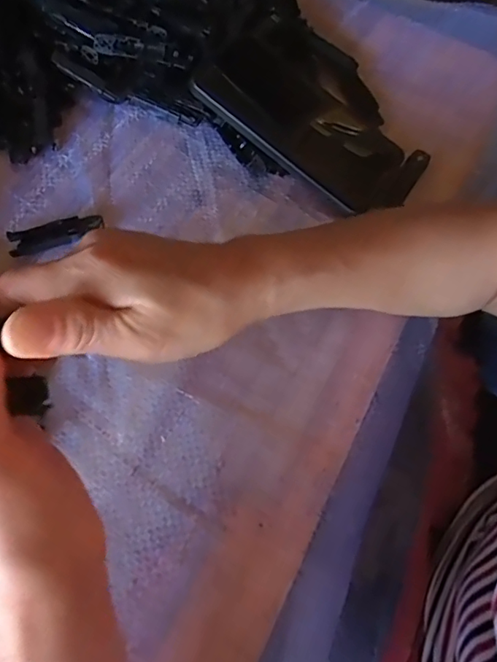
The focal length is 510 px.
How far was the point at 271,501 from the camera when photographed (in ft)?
1.008

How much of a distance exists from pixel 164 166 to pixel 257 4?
17.0 cm

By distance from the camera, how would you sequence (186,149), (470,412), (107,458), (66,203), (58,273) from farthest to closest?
(470,412) > (186,149) > (66,203) > (107,458) > (58,273)

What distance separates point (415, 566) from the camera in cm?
40.6

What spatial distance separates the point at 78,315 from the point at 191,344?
0.051 meters

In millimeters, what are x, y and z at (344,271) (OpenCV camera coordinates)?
(46, -32, 260)

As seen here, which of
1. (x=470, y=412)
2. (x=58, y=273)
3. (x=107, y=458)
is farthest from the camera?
(x=470, y=412)

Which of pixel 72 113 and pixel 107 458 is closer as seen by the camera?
pixel 107 458

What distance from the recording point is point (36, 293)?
20.0cm

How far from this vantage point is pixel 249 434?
1.044ft

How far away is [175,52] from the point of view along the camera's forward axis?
36.9 cm

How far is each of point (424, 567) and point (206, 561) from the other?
0.623 ft

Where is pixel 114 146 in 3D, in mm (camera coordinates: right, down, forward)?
(-107, -147, 376)

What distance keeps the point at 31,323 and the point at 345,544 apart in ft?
0.775

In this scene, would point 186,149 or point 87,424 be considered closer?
point 87,424

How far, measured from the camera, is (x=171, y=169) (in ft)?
1.238

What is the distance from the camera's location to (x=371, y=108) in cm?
41.5

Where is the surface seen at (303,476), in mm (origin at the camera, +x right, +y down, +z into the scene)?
(28, 79, 317)

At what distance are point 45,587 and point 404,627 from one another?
27.8 centimetres

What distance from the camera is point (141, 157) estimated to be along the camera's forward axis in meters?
0.376

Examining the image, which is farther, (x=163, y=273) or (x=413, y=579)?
(x=413, y=579)

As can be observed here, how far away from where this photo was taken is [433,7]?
1.604 feet

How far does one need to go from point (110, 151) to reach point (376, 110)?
0.225 meters
